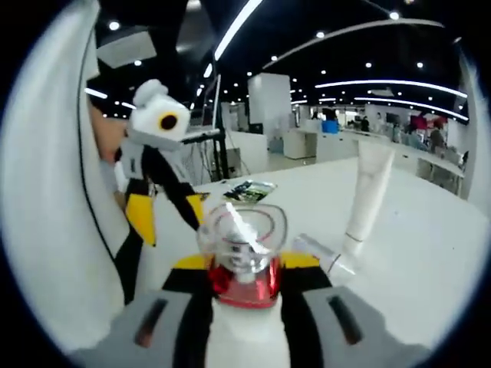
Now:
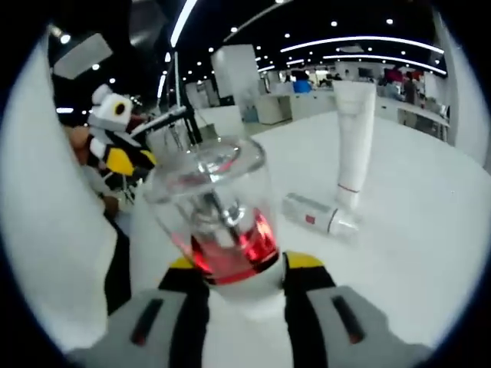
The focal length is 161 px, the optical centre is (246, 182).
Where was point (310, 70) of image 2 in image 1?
[340, 109]
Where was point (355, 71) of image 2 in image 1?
[383, 116]
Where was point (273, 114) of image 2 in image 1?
[298, 149]
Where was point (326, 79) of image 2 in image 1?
[354, 121]
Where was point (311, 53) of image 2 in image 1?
[343, 92]
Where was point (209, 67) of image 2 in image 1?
[244, 90]
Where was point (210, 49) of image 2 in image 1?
[249, 73]
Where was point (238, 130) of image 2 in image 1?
[262, 160]
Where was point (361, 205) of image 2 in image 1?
[364, 254]
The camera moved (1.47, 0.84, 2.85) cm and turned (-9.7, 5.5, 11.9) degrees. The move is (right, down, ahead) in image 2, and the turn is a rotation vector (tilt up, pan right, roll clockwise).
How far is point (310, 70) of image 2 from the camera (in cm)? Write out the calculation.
In image 1: (340, 109)
Lens distortion: too large to triangulate
Depth ≈ 437.3 cm
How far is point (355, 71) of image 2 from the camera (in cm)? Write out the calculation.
In image 1: (383, 116)
Lens distortion: too large to triangulate
Depth ≈ 328.8 cm
